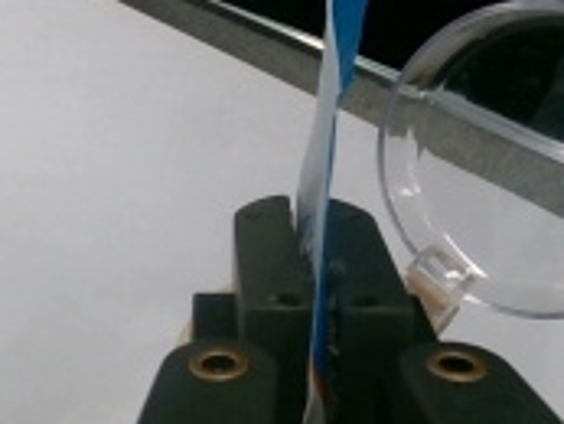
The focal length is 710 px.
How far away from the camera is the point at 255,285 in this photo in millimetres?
91

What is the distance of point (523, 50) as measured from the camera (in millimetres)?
179

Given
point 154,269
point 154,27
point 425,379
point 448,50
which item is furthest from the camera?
point 154,27

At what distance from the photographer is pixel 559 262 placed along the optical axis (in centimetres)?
18.8

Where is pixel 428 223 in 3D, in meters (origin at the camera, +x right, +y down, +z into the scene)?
(0.041, 0.004, 0.202)

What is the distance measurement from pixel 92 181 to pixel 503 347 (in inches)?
8.28

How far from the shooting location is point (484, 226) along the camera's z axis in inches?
7.78

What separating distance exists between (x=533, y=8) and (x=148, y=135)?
23.4 centimetres

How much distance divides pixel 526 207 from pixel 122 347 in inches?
6.59

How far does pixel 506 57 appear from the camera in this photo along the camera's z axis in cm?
18.1

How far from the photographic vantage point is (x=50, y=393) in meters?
0.261

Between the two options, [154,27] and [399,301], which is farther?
[154,27]

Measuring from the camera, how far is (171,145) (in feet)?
1.202

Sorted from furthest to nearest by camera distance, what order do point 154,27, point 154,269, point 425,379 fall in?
point 154,27, point 154,269, point 425,379

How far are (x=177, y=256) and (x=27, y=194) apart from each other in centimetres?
7.4

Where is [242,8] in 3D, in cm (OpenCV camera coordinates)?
(-7.7, -38.8, 139.6)

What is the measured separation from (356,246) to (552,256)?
10.5 cm

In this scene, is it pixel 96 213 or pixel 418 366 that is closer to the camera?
pixel 418 366

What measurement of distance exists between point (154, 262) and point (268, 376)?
24.6 centimetres

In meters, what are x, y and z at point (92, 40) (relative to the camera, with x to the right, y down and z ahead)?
(-0.107, -0.096, 0.405)

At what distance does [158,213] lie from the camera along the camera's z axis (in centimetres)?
33.3

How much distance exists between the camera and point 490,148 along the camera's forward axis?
0.193 metres

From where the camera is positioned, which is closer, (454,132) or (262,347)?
(262,347)
